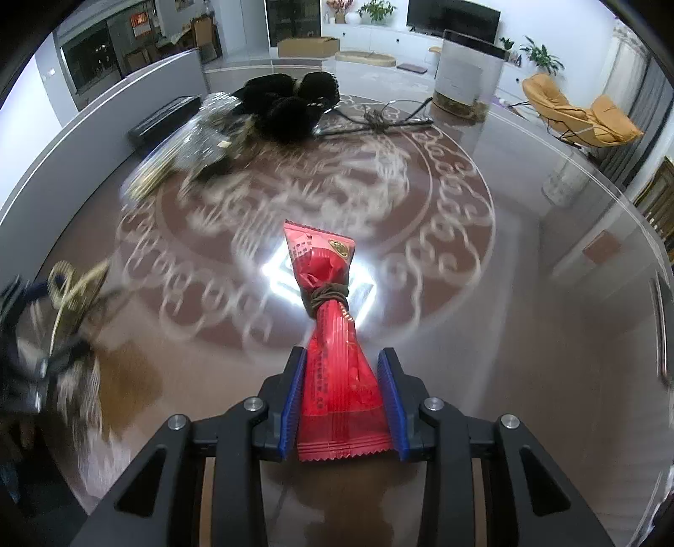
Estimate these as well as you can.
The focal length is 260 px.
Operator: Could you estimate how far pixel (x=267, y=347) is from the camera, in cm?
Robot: 13.3 centimetres.
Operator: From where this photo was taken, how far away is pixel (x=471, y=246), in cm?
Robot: 16.4 centimetres.
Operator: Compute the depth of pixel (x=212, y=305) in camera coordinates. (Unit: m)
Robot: 0.144 metres.
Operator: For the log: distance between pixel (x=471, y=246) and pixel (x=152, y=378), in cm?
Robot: 22.8 centimetres.
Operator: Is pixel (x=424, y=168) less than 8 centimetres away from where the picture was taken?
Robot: Nope.
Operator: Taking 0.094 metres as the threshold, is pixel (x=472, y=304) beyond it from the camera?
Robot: Yep.
